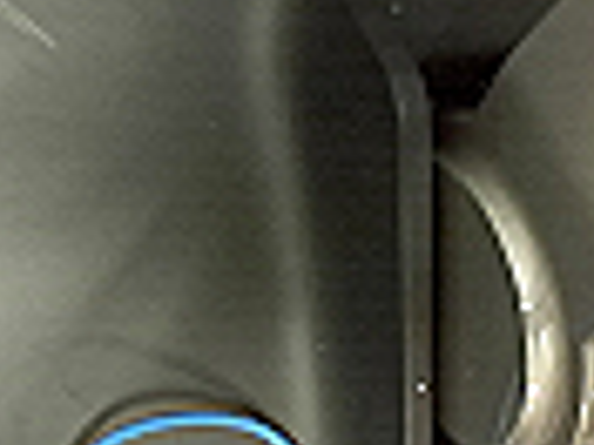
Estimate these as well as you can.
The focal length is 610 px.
**Question:** distance camera the spot at pixel [563, 57]
Give it in cm. Round it.
**Answer:** 14 cm

**Question:** distance camera the spot at pixel [118, 171]
Give it in cm. Round it.
**Answer:** 20 cm

**Question:** distance camera the spot at pixel [178, 111]
Give it in cm. Round it.
**Answer:** 20 cm

**Question:** distance camera the spot at pixel [118, 428]
Give it in cm. Round it.
**Answer:** 21 cm

